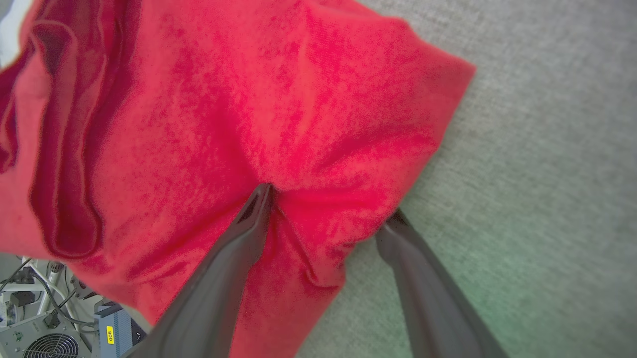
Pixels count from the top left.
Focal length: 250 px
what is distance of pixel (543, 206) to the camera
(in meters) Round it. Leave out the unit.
0.06
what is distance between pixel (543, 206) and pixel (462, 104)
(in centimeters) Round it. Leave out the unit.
3
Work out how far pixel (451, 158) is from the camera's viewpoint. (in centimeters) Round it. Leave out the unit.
7
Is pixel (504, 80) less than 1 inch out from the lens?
No.
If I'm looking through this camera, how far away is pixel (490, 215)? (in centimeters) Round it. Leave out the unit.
7
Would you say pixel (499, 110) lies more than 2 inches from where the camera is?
Yes.
